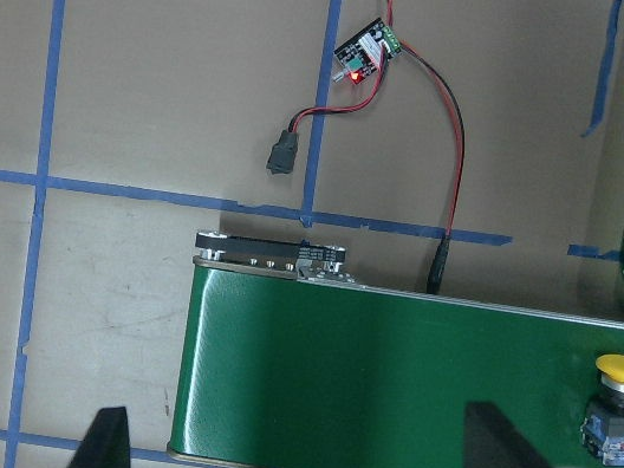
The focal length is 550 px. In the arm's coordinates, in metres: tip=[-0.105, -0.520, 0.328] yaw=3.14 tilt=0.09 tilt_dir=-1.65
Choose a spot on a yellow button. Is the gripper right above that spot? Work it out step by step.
Yellow button: at (609, 364)
Where the gripper would land: (266, 286)
Error right in the image ≈ 0.262 m
Error up in the image ≈ -0.067 m
Image right, in the arm's axes = (cos(yaw), sin(yaw)) = (cos(3.14), sin(3.14)) = (-1.000, 0.002)
Image up, in the arm's axes = (-sin(yaw), cos(yaw)) = (-0.002, -1.000)
Move = error right × image right + error up × image up = 0.262 × (-1.000, 0.002) + (-0.067) × (-0.002, -1.000) = (-0.262, 0.068) m
Target = tip + move = (-0.105, -0.520) + (-0.262, 0.068) = (-0.367, -0.452) m
Length of the move = √((-0.262)² + 0.068²) = 0.271 m
Lined up (within 0.02 m)? 0.271 ≥ 0.02, so no
